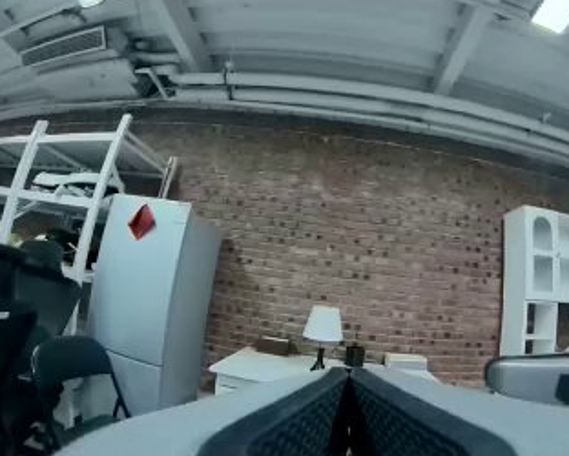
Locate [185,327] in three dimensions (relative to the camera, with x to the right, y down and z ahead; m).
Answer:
(-0.599, 0.576, 1.585)

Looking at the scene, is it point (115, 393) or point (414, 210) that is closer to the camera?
point (115, 393)

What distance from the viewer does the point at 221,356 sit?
190.0 centimetres

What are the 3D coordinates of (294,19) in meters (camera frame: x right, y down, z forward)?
(0.008, -1.511, 1.746)

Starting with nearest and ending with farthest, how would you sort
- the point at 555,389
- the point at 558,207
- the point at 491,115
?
the point at 555,389 < the point at 491,115 < the point at 558,207

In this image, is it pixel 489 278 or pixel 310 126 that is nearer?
pixel 489 278

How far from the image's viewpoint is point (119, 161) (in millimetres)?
2068

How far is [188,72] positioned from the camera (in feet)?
7.211

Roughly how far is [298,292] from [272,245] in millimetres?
391

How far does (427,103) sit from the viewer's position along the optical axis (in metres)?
1.670

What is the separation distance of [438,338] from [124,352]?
1.984 metres

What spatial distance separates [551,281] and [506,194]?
849 mm

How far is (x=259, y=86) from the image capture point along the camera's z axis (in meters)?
2.046

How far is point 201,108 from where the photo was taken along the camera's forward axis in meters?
2.451

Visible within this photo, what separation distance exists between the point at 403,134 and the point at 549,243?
1.459 meters

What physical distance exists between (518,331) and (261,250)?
75.41 inches

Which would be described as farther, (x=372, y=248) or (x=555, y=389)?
(x=372, y=248)

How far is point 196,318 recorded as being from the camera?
67.84 inches

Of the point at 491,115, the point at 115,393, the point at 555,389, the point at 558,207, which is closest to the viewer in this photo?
the point at 555,389

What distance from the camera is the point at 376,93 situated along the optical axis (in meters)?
1.740

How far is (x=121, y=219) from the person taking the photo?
1542 millimetres

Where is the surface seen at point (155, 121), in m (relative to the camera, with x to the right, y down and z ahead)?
(-1.237, -0.991, 2.508)

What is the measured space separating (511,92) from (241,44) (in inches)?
92.12
